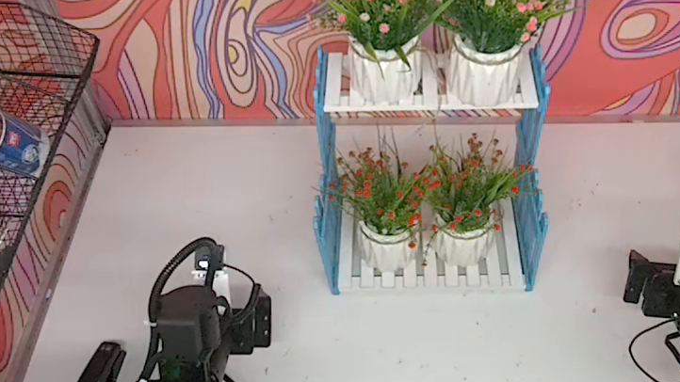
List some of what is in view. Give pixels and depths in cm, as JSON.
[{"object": "blue white wooden plant rack", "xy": [438, 190], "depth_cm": 92.8}]
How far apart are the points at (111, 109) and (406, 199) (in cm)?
63.3
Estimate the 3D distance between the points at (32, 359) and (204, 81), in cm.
51.9
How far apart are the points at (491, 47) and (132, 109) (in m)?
0.73
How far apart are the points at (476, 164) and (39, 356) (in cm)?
66.1
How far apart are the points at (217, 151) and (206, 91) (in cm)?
10.6
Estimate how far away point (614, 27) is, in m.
1.13
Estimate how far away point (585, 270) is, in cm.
98.5
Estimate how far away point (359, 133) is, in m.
1.24
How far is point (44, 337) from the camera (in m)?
0.97
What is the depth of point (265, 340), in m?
0.88
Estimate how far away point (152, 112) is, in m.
1.25
